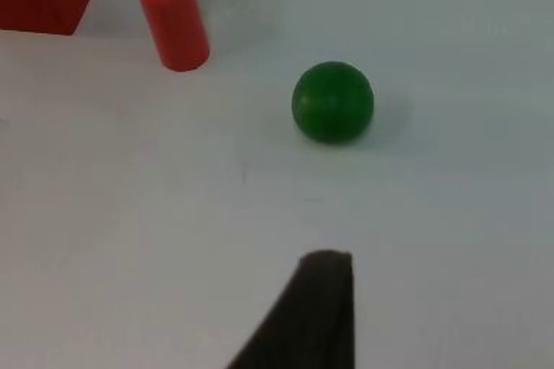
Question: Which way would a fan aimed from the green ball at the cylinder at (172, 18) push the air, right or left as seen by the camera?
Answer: Left

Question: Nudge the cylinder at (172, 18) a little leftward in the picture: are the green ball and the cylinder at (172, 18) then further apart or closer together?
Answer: Further apart

